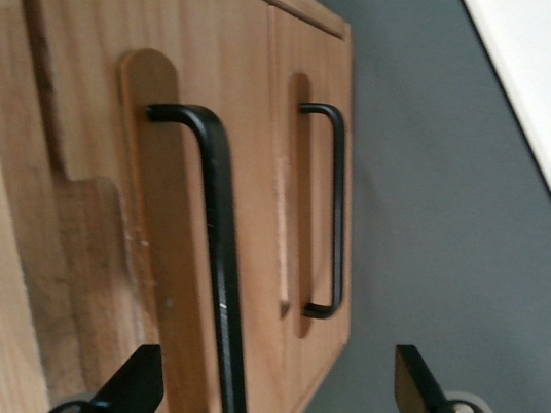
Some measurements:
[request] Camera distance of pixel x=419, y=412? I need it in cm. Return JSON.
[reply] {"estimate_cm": 10.2}
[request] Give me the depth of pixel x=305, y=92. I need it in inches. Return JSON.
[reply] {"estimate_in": 12.0}
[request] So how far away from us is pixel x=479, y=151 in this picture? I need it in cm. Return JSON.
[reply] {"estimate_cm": 35.7}
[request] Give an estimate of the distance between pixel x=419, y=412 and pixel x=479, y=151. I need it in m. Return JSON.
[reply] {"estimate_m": 0.314}
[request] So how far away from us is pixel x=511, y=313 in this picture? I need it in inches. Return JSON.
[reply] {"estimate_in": 14.6}
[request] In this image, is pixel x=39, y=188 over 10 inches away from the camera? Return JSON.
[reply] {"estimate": false}
